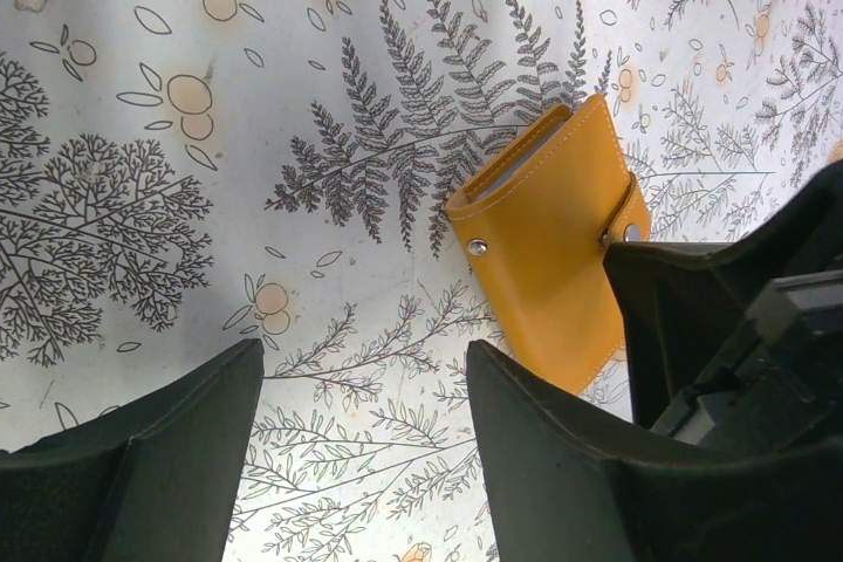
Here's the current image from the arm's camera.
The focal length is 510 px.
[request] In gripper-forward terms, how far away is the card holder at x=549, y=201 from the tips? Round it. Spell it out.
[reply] Six centimetres.
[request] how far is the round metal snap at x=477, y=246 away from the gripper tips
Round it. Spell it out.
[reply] Six centimetres.
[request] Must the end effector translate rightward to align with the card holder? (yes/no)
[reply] Yes.
